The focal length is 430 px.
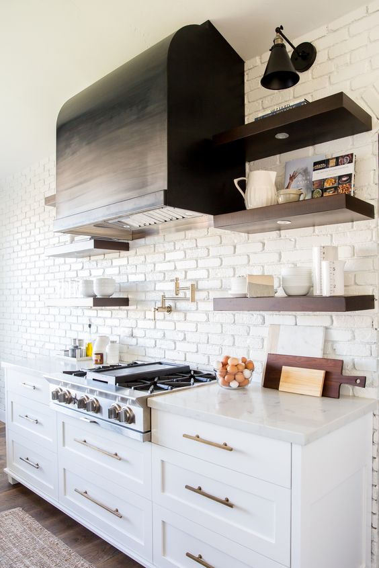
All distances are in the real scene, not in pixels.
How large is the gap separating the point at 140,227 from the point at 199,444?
5.08ft

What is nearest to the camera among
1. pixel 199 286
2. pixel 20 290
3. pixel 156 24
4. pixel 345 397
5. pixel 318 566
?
pixel 318 566

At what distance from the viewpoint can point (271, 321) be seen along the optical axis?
7.94ft

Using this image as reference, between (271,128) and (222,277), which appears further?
(222,277)

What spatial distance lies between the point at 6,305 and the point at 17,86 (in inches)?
109

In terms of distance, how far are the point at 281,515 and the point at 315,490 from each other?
6.1 inches

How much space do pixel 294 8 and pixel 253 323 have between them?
165cm

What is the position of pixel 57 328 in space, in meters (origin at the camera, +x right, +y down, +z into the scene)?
(-1.27, 0.43, 4.15)

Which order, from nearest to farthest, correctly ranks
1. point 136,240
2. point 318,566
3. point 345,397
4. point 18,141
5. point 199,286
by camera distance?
point 318,566 < point 345,397 < point 199,286 < point 136,240 < point 18,141

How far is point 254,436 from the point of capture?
1.64 meters

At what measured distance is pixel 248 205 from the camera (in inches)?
90.1

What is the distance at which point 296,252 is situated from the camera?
2326 mm

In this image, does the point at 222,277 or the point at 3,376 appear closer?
the point at 222,277

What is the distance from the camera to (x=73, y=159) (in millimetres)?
2902

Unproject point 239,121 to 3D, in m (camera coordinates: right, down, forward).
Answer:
(0.30, -0.98, 2.59)

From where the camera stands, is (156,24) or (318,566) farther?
(156,24)

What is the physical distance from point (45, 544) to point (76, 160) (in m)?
2.38

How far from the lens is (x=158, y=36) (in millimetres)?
2516

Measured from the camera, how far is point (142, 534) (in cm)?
213

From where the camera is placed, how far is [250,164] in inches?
102

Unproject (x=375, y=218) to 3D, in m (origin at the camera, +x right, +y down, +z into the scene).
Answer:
(0.88, -0.31, 2.04)

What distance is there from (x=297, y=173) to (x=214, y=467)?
152 centimetres

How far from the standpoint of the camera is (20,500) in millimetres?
3131
